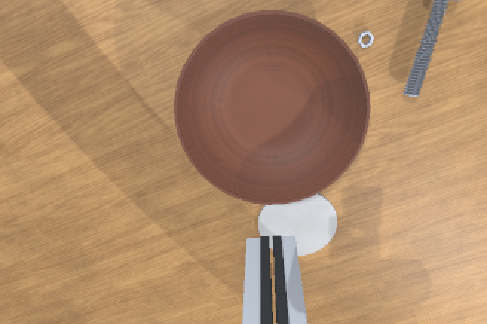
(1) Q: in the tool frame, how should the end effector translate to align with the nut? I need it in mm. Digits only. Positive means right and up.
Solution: [101, 27]
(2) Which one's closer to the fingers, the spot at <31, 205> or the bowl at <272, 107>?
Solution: bowl
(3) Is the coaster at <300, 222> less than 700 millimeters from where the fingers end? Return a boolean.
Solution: true
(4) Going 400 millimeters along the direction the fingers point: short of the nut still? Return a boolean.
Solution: false
